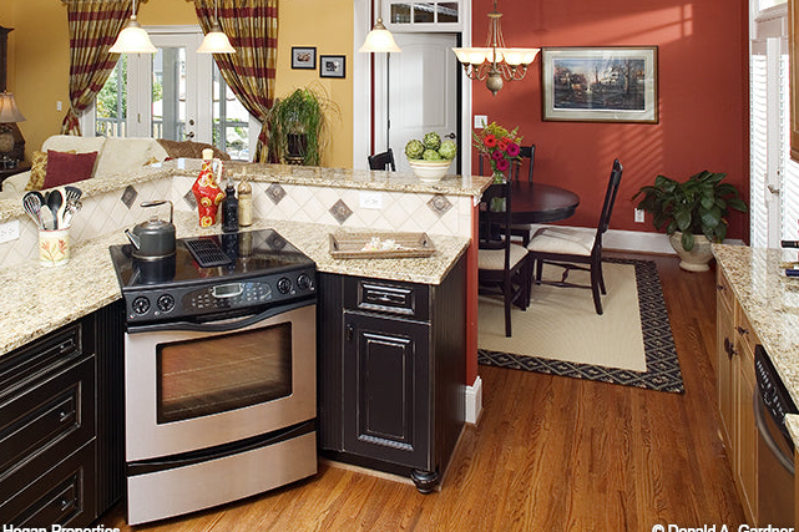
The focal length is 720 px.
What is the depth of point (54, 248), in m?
2.697
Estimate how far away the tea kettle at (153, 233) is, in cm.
269.7
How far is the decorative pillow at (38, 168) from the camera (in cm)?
599.6
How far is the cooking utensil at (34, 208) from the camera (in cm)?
270.1
